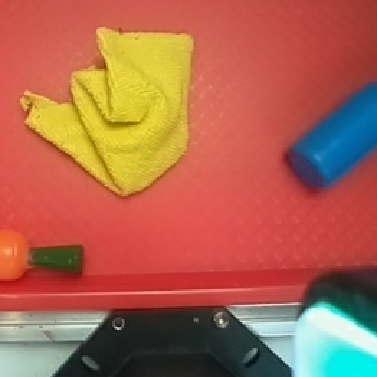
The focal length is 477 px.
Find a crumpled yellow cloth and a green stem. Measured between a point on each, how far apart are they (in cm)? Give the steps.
Crumpled yellow cloth: pixel (121, 107), depth ≈ 26.2 cm
Green stem: pixel (58, 258), depth ≈ 28.0 cm
Offset in the image plane ≈ 9.4 cm
Depth offset = 28.0 − 26.2 = 1.8 cm
Straight-line distance = √(offset in the image plane² + depth offset²) = √(9.4² + 1.8²) = 9.6 cm
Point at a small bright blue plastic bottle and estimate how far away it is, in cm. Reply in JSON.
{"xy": [357, 125], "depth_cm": 27.8}
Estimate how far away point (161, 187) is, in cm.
29.3
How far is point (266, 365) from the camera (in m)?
0.269
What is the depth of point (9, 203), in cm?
29.2
